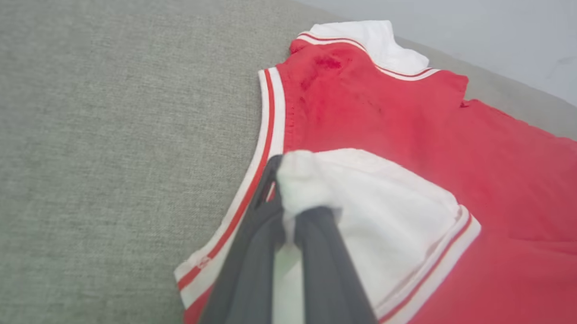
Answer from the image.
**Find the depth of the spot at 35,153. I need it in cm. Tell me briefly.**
Somewhere near 14.0 cm.

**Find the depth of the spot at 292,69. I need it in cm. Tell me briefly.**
Somewhere near 21.3 cm.

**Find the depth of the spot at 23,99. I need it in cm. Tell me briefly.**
Somewhere near 15.2 cm.

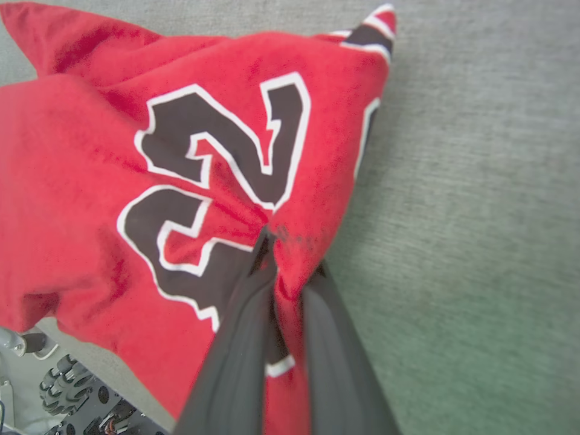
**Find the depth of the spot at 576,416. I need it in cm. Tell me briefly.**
Somewhere near 7.9 cm.

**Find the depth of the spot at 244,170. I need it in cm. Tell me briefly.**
Somewhere near 11.0 cm.

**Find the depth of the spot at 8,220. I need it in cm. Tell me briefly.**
Somewhere near 15.2 cm.

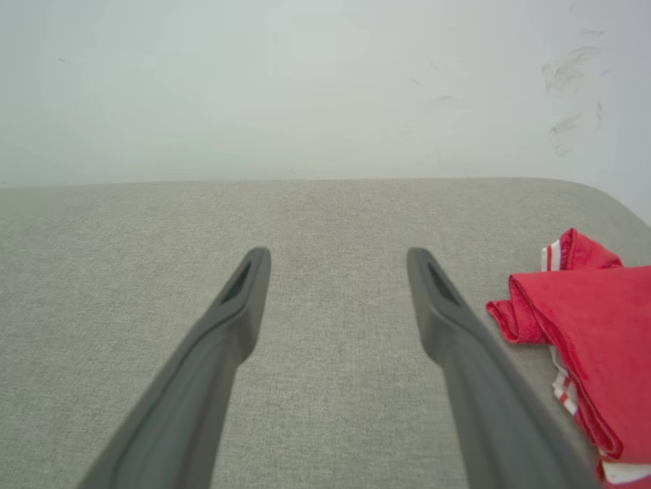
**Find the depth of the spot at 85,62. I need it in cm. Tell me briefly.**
Somewhere near 57.7 cm.

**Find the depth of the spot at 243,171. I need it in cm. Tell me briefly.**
Somewhere near 66.2 cm.

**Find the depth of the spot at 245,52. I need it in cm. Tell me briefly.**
Somewhere near 54.6 cm.

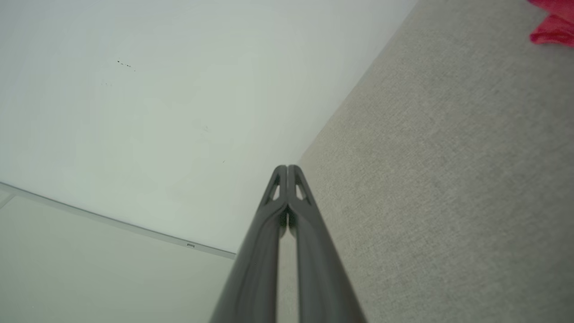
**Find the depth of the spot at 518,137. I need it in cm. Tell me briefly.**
Somewhere near 13.5 cm.

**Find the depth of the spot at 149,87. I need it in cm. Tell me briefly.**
Somewhere near 57.0 cm.

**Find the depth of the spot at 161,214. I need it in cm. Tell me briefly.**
Somewhere near 92.5 cm.

